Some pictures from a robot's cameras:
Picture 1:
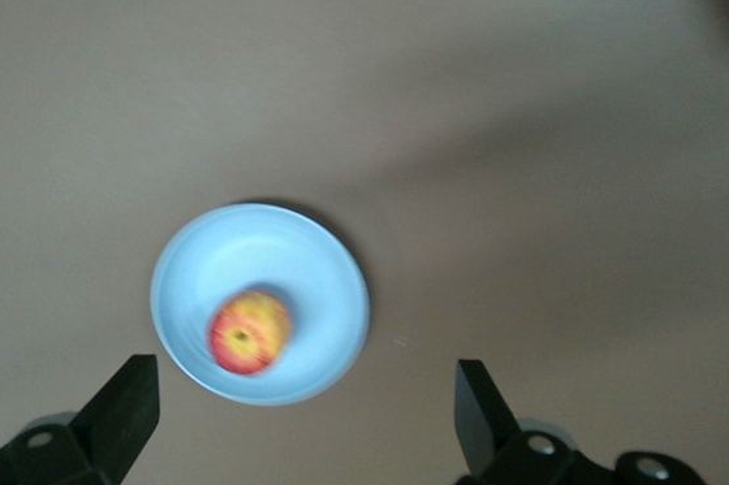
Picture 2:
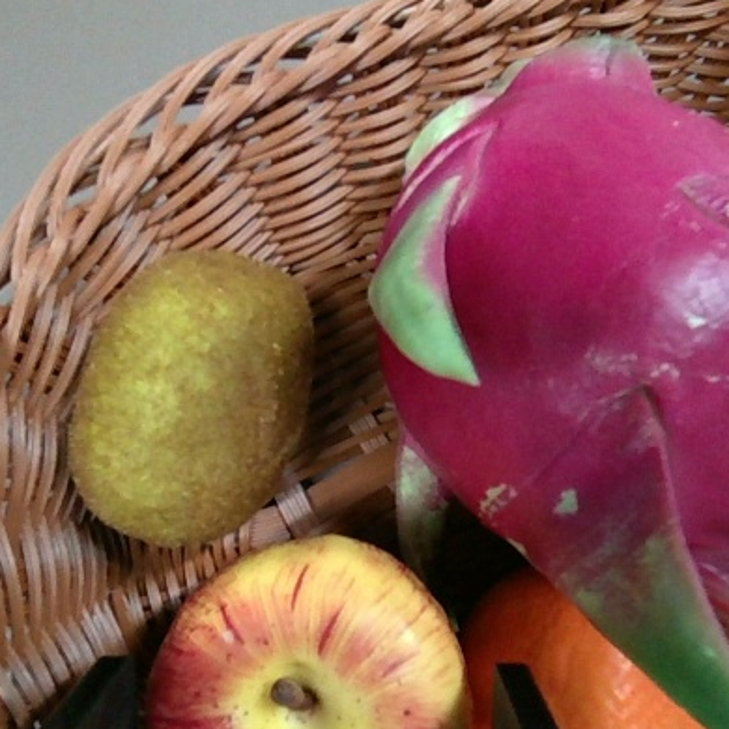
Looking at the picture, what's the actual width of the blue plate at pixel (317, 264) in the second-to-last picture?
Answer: In reality, the blue plate at pixel (317, 264) in the second-to-last picture is 20.5 centimeters wide.
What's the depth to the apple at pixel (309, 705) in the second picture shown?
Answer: The distance from the camera to the apple at pixel (309, 705) in the second picture shown is 15.0 centimeters.
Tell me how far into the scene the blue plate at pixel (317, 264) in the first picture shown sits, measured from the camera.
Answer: The blue plate at pixel (317, 264) in the first picture shown has a depth from the camera of 47.7 centimeters.
